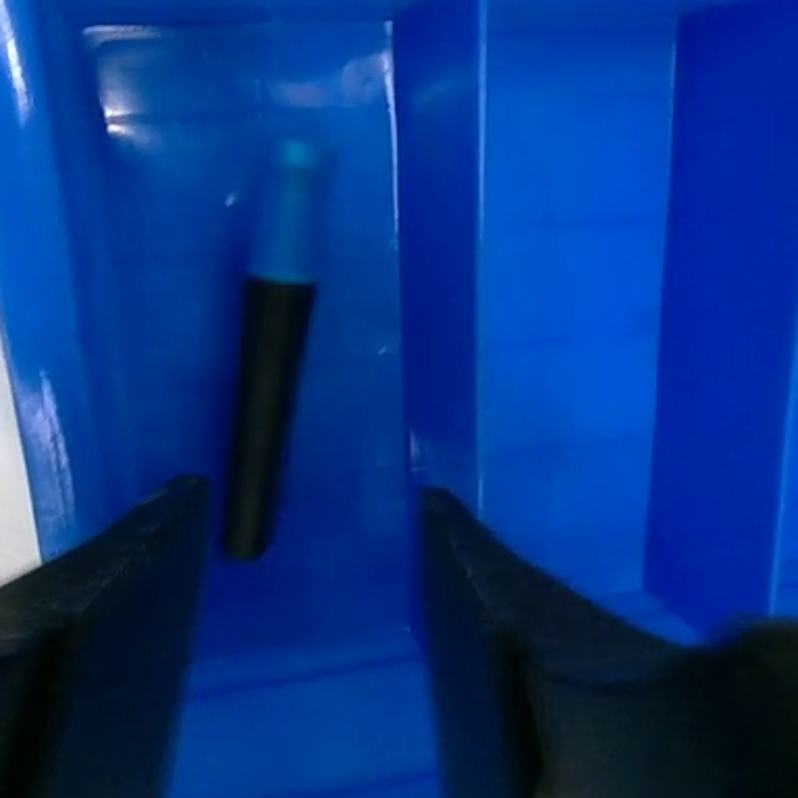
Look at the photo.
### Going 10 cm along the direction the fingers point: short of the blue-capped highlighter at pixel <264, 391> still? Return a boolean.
False

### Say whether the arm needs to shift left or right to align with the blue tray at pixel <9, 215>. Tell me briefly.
left

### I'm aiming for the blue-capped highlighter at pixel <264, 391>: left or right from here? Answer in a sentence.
For the blue-capped highlighter at pixel <264, 391>, it's left.

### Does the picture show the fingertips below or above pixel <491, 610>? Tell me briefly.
The fingertips appear above pixel <491, 610> in the picture.

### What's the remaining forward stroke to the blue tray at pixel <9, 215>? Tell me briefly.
Estimated 2.3 cm.

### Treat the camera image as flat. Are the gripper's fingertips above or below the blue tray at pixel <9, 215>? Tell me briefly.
In the camera image, the gripper's fingertips are below the blue tray at pixel <9, 215>.

